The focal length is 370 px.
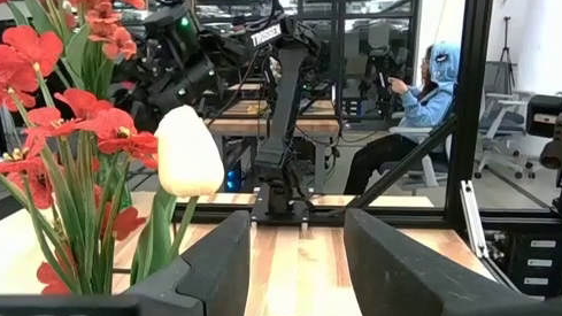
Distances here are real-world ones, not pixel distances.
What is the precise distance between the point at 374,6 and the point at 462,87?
4489mm

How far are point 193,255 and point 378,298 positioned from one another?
0.137 ft

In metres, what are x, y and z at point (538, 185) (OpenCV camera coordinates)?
(2.348, 0.252, 3.458)

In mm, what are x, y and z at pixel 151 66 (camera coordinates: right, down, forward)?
(-173, -122, 490)

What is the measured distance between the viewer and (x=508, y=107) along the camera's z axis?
154.53 inches

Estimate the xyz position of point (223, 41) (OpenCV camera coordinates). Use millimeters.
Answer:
(-86, -174, 555)

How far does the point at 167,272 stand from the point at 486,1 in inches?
30.41

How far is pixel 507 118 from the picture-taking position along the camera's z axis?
396.0 cm

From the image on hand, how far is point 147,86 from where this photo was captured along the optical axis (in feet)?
1.586

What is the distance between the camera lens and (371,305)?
87 millimetres

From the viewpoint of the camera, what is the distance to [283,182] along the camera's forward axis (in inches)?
30.74

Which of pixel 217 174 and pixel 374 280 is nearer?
pixel 374 280

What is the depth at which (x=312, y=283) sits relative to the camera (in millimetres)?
603

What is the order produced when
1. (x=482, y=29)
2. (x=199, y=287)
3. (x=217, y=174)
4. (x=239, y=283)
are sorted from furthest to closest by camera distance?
(x=482, y=29) → (x=217, y=174) → (x=239, y=283) → (x=199, y=287)

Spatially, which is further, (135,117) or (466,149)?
(466,149)

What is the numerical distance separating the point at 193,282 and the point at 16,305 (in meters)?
0.031

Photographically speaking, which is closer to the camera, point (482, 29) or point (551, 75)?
point (482, 29)

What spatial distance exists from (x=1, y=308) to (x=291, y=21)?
0.736 meters

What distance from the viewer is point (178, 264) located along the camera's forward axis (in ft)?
0.230

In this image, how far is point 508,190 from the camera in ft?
10.966

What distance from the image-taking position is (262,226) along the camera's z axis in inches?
31.62

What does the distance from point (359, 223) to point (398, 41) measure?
510.5 centimetres

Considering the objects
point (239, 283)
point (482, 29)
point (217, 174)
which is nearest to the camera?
point (239, 283)
